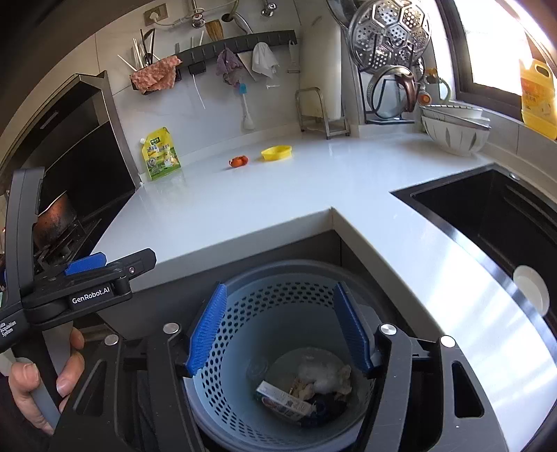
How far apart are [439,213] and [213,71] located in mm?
795

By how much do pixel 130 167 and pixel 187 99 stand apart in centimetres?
32.1

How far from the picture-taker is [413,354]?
0.203 ft

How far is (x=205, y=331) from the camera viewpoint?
3.28 inches

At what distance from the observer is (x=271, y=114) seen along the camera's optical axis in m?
0.712

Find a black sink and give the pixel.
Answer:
[487, 223]

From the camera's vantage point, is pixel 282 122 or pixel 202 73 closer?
pixel 202 73

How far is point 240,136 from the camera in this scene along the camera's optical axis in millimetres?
729

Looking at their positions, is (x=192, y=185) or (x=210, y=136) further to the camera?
(x=210, y=136)

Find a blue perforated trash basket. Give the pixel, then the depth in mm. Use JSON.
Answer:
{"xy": [244, 306], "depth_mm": 328}

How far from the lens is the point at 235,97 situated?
64.4 centimetres

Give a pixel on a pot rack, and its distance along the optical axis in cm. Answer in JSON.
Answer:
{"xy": [390, 121], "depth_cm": 49.9}

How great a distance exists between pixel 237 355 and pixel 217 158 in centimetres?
60.5

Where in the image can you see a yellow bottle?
(538, 97)

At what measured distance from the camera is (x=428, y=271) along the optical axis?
0.166 m

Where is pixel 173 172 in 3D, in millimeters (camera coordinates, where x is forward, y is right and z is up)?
(681, -384, 232)

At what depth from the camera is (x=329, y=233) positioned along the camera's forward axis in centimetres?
31.2

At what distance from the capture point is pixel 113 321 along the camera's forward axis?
29.7 cm

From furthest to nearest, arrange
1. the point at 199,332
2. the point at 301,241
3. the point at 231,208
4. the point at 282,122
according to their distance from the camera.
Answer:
the point at 282,122 > the point at 231,208 > the point at 301,241 > the point at 199,332

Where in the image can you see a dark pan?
[52, 219]

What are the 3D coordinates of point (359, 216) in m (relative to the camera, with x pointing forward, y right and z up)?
(0.256, 0.099, 0.027)

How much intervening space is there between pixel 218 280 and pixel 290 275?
0.353 feet

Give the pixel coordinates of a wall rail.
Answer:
(237, 42)
